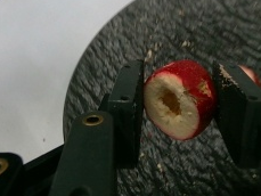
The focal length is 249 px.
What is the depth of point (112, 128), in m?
0.07
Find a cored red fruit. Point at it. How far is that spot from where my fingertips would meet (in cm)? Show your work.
Where the fingertips would meet: pixel (181, 81), depth ≈ 11.2 cm
Cored red fruit: pixel (179, 98), depth ≈ 9.2 cm
Forward = object depth - fingertip depth = 9.2 - 11.2 = -2.0 cm
Right of the fingertips ≈ -0.2 cm
Down from the fingertips ≈ 0.5 cm
Total distance = √(forward² + right² + down²) = √((-2.0)² + (-0.2)² + 0.5²) = 2.1 cm
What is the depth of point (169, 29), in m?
0.21
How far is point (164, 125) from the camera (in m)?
0.10
